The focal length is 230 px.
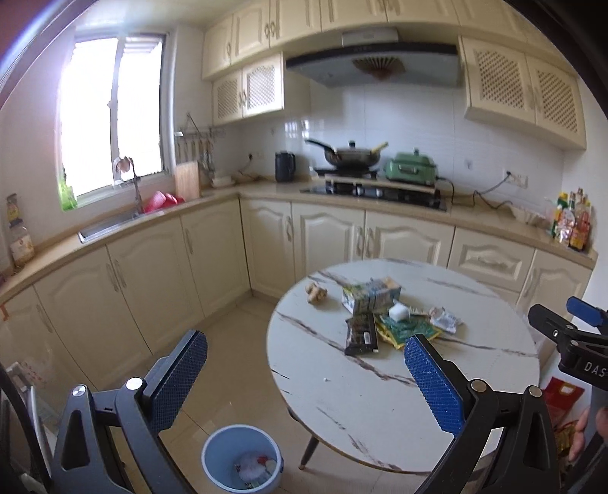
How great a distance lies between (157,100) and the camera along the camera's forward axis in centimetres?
139.7

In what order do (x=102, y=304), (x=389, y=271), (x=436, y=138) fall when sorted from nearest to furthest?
(x=389, y=271)
(x=102, y=304)
(x=436, y=138)

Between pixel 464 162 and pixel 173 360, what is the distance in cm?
172.6

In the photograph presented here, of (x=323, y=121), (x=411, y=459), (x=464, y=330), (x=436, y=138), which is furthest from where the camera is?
(x=323, y=121)

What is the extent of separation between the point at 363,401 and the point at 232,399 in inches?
38.66

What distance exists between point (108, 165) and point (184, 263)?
1.03 metres

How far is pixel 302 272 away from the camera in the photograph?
1564mm

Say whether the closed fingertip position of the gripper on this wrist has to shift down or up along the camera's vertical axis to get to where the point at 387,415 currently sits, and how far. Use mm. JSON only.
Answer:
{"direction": "down", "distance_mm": 157}

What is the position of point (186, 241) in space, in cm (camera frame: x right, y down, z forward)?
(-68.4, -12.9, 127.4)

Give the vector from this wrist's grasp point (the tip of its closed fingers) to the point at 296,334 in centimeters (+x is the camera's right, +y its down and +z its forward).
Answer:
(-1.6, 8.7, 27.9)

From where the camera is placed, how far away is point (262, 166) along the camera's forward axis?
6.802 feet

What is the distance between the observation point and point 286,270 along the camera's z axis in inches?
64.46

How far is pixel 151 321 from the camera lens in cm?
115.2

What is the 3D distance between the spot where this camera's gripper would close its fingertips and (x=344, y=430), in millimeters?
203

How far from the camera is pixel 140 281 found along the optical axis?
1056 millimetres

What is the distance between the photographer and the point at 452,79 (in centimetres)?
89.8

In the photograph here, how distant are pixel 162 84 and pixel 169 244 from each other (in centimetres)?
147.9

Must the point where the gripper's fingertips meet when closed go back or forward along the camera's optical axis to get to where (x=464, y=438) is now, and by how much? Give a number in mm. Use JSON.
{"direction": "back", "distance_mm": 86}

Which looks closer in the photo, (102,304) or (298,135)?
(102,304)

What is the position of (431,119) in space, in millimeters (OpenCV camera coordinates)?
(818, -946, 1231)

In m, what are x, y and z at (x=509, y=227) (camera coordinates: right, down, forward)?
(0.946, -0.174, 0.827)

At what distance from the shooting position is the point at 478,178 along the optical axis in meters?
1.22

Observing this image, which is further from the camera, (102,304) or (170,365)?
(102,304)

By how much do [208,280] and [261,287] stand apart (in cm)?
45.8

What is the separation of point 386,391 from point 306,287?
30.2 cm

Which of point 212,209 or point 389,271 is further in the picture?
point 212,209

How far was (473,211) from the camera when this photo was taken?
104.0cm
